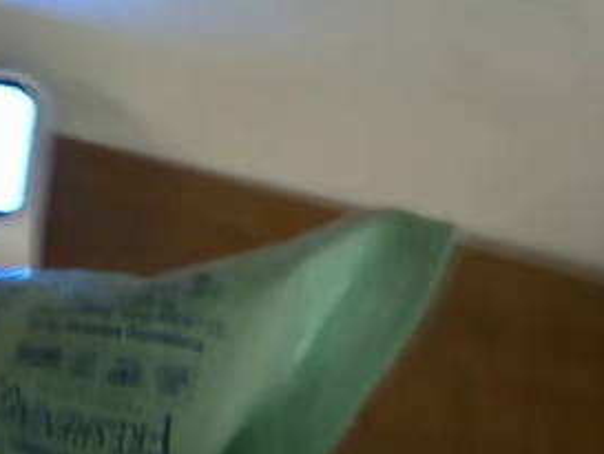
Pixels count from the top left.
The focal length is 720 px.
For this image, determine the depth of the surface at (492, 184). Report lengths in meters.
0.498m

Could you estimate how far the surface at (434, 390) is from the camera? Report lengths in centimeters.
48.4cm

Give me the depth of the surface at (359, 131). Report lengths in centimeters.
47.3cm

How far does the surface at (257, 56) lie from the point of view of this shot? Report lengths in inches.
16.9in

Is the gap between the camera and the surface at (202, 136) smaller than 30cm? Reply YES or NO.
NO

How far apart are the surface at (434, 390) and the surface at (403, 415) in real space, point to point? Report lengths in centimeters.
2.8cm

